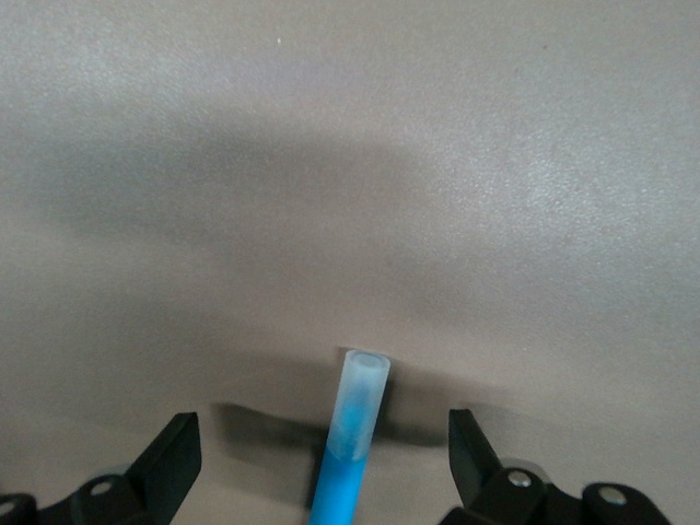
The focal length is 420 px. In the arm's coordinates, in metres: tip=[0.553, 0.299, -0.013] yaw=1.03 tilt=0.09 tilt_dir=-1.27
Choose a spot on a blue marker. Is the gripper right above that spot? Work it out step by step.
Blue marker: pixel (365, 371)
Going straight down, the gripper lands at: (324, 418)
Offset right in the image ≈ 0.017 m
Offset up in the image ≈ 0.026 m
Image right, in the arm's axes = (cos(yaw), sin(yaw)) = (cos(1.03), sin(1.03)) = (0.515, 0.857)
Image up, in the arm's axes = (-sin(yaw), cos(yaw)) = (-0.857, 0.515)
Move = offset right * image right + offset up * image up = 0.017 * (0.515, 0.857) + 0.026 * (-0.857, 0.515) = (-0.014, 0.028) m
New position = tip + move = (0.553, 0.299) + (-0.014, 0.028) = (0.539, 0.327) m
Length of the move = sqrt((-0.014)^2 + 0.028^2) = 0.031 m
Lined up (within 0.02 m)? 0.031 >= 0.02, so no
